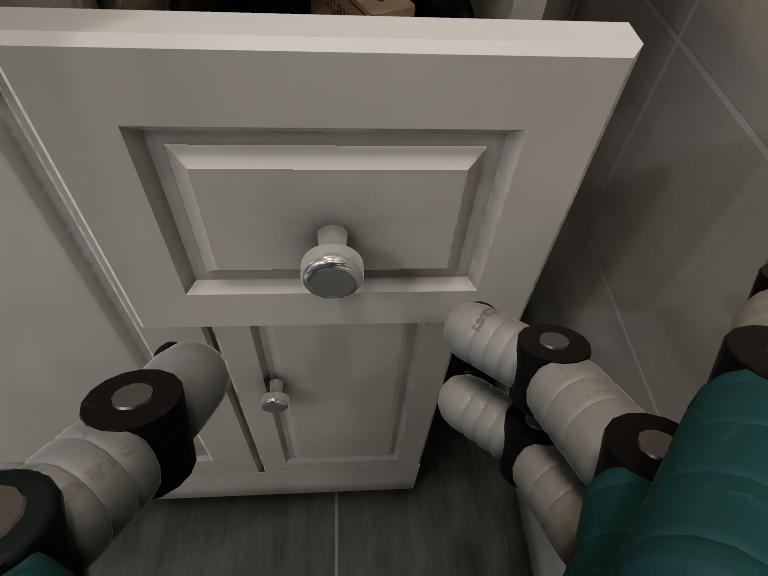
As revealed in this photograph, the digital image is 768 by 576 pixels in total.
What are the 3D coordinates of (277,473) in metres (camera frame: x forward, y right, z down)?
(0.689, -0.138, 0.241)

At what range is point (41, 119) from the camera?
6.79 inches

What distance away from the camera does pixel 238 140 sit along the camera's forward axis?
0.620ft

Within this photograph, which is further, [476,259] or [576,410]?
[476,259]

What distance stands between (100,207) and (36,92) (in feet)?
0.160

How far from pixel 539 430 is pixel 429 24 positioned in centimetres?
12.6

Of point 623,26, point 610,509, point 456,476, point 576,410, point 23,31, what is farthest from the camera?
point 456,476

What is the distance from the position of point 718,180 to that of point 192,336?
1.301ft

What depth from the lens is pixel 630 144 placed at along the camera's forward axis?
0.461 m

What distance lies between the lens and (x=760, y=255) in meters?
0.319

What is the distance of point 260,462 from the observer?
0.670m

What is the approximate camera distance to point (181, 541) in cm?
71.5

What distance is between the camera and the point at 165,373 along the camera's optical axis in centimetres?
12.1

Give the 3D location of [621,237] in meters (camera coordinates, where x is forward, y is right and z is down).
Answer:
(0.478, 0.214, -0.046)

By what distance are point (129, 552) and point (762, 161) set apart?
806 millimetres

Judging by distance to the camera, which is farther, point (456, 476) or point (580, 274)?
point (456, 476)

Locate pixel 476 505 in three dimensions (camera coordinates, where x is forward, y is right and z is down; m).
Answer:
(0.764, 0.133, 0.313)

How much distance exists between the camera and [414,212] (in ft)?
0.706

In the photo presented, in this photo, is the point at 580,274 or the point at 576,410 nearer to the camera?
the point at 576,410

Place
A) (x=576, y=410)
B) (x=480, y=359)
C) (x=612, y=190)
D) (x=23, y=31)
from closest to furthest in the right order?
(x=576, y=410) < (x=480, y=359) < (x=23, y=31) < (x=612, y=190)

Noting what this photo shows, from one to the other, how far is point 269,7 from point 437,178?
0.323 meters

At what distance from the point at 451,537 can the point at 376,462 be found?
0.576ft

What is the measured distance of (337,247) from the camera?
202 millimetres
